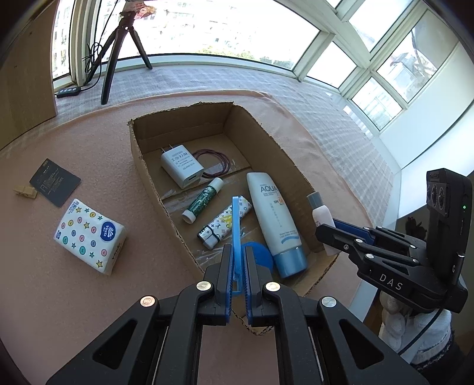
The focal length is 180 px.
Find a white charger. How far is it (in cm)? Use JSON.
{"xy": [182, 169], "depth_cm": 20.5}
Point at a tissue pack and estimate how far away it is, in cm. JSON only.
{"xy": [89, 237], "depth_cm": 13.2}
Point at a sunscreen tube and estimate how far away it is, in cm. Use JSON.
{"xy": [272, 219], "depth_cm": 21.5}
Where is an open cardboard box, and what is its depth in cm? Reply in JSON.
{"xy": [142, 166], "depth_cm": 15.4}
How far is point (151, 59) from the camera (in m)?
0.343
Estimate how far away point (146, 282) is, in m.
0.161
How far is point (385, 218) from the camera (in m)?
0.439
